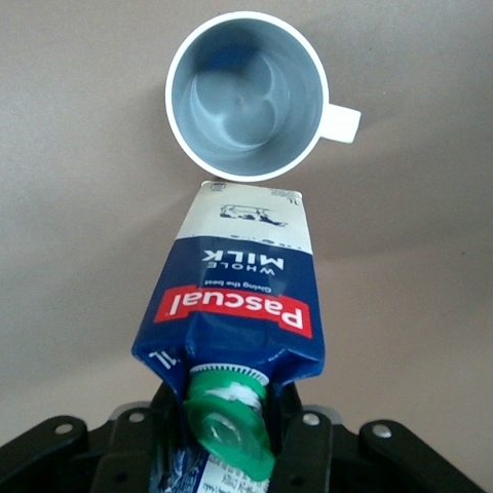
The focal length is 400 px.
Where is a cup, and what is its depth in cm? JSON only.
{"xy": [249, 110], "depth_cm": 28.9}
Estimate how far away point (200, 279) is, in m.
0.155
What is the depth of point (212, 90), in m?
0.282
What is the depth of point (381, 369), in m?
0.389
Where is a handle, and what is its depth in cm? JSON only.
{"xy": [340, 120], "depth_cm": 21.7}
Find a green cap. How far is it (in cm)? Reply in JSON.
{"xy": [226, 425], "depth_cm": 12.3}
